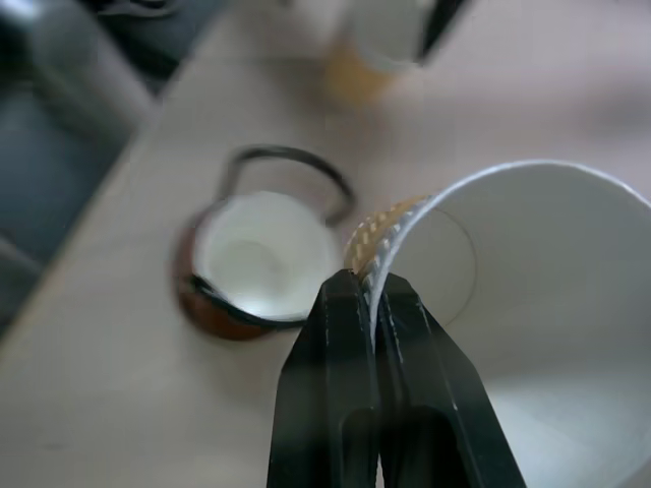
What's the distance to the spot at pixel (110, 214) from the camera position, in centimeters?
28.2 centimeters.

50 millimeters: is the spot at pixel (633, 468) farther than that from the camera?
Yes.

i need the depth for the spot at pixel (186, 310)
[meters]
0.283 meters.

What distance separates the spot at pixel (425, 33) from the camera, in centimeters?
20.3 centimeters.

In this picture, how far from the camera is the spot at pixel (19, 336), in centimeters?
25.1 centimeters.

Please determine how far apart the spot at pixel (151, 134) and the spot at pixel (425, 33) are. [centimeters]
21.0 centimeters.

